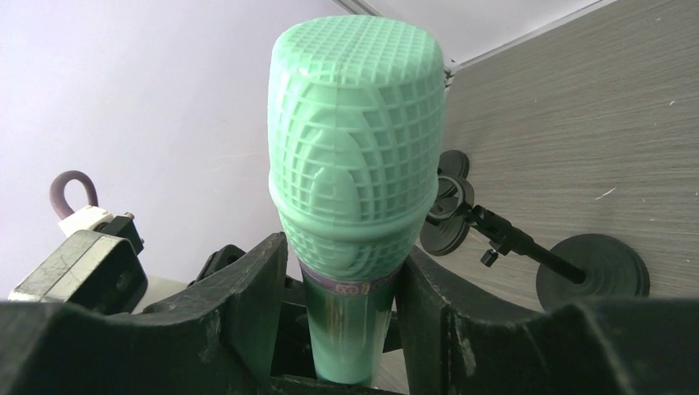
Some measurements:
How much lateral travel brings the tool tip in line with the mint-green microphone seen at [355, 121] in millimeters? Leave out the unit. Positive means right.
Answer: 5
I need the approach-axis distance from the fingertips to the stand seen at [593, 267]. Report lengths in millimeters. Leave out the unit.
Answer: 109
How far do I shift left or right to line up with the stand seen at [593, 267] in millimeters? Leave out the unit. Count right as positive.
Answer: 273
